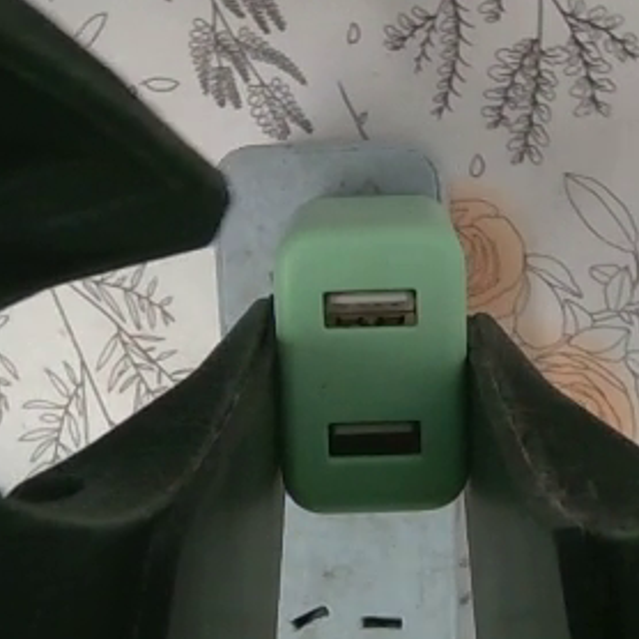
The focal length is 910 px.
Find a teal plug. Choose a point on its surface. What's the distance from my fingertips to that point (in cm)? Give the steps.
Where the fingertips would meet: at (380, 326), depth ≈ 14.9 cm
Teal plug: at (368, 270), depth ≈ 12.0 cm
Forward = object depth − fingertip depth = 12.0 − 14.9 = -2.9 cm
Right of the fingertips ≈ -0.1 cm
Down from the fingertips ≈ -1.1 cm
Distance = √(forward² + right² + down²) = √((-2.9)² + (-0.1)² + (-1.1)²) = 3.1 cm
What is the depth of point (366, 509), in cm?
12.4
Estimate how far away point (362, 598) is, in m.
0.174
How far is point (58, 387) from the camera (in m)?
0.209
